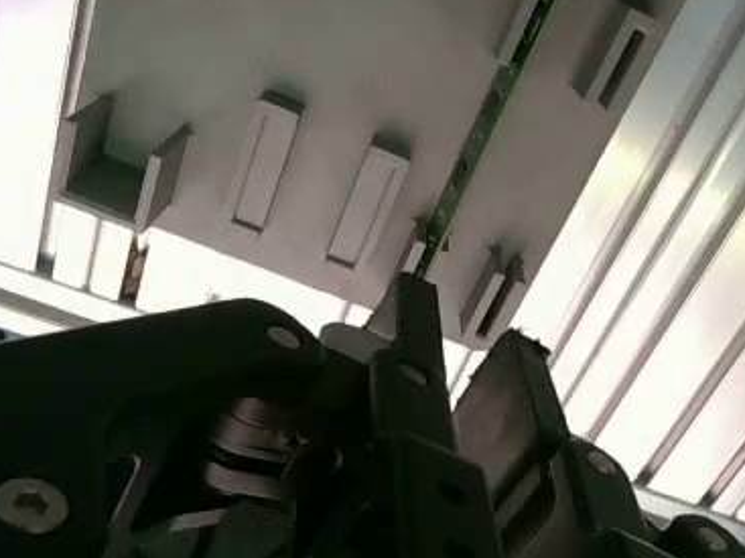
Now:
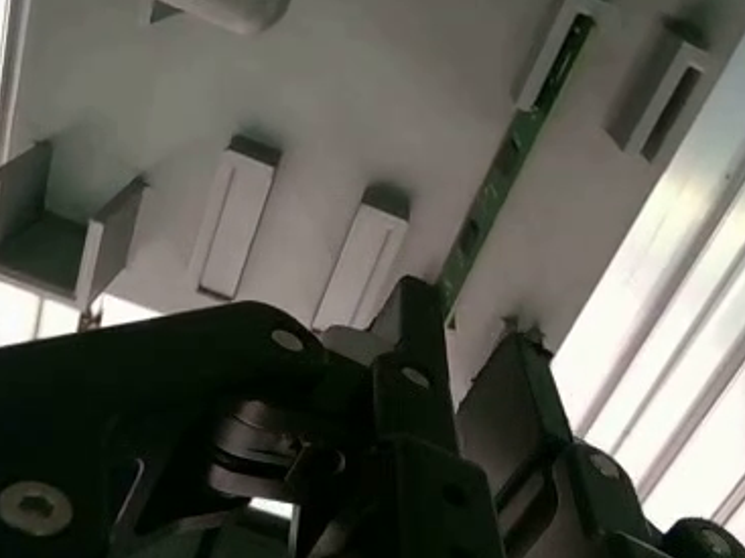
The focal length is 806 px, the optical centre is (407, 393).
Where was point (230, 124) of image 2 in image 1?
[263, 79]
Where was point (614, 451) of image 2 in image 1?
[584, 368]
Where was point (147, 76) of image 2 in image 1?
[194, 39]
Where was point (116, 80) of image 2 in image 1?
[169, 42]
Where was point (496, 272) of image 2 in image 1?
[482, 207]
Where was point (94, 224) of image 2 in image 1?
[153, 158]
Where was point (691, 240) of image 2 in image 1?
[645, 180]
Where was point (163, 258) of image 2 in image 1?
[204, 194]
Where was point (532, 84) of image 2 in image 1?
[510, 43]
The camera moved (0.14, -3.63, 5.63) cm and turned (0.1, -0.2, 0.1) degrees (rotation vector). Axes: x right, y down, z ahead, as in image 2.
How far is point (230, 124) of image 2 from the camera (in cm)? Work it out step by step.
Same point in image 1: (263, 79)
Lens distortion: small
Without the rotation = (263, 79) rotated by (-0.1, 0.2, -0.1) degrees = (265, 81)
Disparity in y = 81 - 124 = -43 px
Pixels from centre = 81 - 393 = -312 px
Depth = (focal length * move down - pixels from centre * move ahead) / disparity = (806 * (-3.63) - (-312) * 5.63) / (-43) = (-2925.78 - (-1756.56)) / (-43) = -1169.22 / (-43) = 27.2 cm
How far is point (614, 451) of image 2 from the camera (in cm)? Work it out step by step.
Same point in image 1: (584, 368)
Lens distortion: small
Without the rotation = (584, 368) rotated by (-0.1, 0.2, -0.1) degrees = (587, 369)
Disparity in y = 369 - 451 = -82 px
Pixels from centre = 369 - 393 = -24 px
Depth = (focal length * move down - pixels from centre * move ahead) / disparity = (806 * (-3.63) - (-24) * 5.63) / (-82) = (-2925.78 - (-135.12)) / (-82) = -2790.66 / (-82) = 34.0 cm
